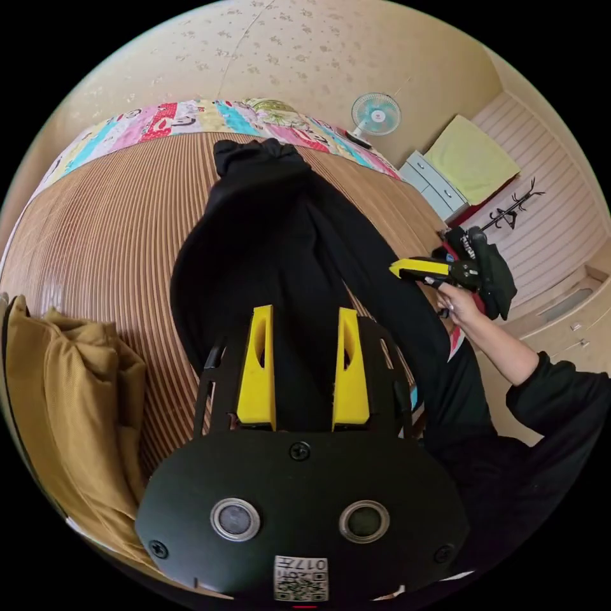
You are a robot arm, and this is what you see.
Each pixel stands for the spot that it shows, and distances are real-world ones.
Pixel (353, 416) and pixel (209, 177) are 44.8 cm apart.
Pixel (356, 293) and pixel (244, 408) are 27.9 cm apart.
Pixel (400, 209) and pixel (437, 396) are 75.0 cm apart.
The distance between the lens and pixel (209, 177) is 27.8 cm.
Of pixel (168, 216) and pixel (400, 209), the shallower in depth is pixel (168, 216).
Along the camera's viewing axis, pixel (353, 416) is 6.1 cm out.
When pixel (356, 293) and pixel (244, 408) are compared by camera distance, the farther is pixel (356, 293).
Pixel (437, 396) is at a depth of 44.7 cm.
